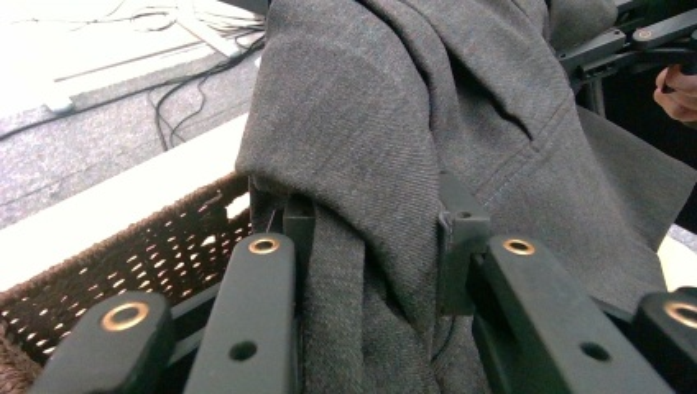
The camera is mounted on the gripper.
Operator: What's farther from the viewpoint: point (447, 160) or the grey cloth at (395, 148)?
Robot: point (447, 160)
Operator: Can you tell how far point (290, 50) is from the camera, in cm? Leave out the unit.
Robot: 9.3
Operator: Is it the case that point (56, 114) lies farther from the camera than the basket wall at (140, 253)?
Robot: Yes
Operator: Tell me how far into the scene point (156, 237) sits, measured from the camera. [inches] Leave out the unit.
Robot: 9.6
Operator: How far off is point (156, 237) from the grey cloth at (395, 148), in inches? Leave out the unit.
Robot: 8.5
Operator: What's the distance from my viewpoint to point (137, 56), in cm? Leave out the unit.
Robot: 161.2
